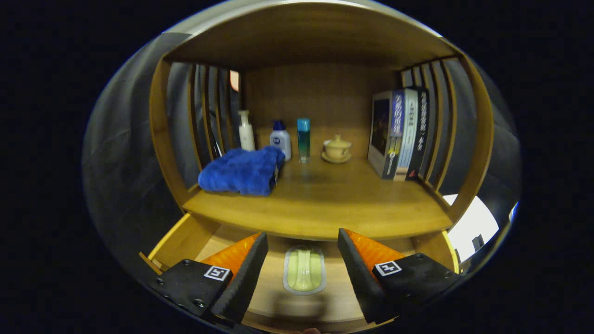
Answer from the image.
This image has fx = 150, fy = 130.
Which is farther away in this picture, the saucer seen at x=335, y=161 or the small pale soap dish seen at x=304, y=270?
the saucer
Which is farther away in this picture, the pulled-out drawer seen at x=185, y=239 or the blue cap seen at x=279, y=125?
the blue cap
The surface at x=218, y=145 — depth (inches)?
about 15.0 inches
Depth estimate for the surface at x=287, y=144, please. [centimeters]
about 45.7 centimeters
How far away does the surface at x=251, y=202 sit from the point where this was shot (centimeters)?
about 28.3 centimeters
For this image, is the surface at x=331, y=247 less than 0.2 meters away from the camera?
no
